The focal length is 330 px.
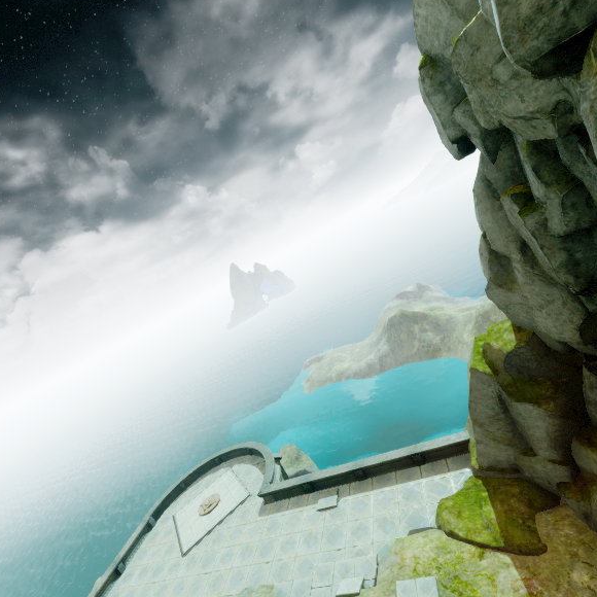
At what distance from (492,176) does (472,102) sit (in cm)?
335

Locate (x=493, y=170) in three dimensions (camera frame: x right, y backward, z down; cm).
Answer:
(635, -1105, -417)

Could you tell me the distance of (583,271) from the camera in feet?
30.3

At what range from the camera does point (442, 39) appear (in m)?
10.1

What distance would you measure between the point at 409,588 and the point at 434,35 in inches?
771

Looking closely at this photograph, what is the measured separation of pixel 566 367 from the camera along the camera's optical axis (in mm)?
14034

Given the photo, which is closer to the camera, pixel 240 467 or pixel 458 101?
pixel 458 101

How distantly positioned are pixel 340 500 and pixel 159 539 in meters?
15.6

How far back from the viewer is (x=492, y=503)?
47.3ft

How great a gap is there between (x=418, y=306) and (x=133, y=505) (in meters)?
80.5

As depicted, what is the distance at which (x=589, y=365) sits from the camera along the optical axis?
41.7 feet

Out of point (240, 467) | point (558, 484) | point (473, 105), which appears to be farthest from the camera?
point (240, 467)

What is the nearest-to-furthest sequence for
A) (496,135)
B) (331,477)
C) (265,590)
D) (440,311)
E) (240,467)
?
(496,135), (265,590), (331,477), (240,467), (440,311)

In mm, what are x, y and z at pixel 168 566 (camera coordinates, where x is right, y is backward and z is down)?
(-8809, -21745, 18094)

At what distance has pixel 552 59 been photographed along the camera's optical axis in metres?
4.26

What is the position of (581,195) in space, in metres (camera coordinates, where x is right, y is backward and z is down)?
(6.64, -8.05, -2.43)

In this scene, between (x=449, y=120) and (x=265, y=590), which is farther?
(x=265, y=590)

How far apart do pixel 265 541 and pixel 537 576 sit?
46.0 feet

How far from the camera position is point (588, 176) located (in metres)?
7.23

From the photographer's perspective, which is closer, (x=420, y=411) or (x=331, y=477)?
(x=331, y=477)

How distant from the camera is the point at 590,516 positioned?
40.0 ft

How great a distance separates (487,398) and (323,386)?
4756 centimetres

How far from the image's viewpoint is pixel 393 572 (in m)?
14.1
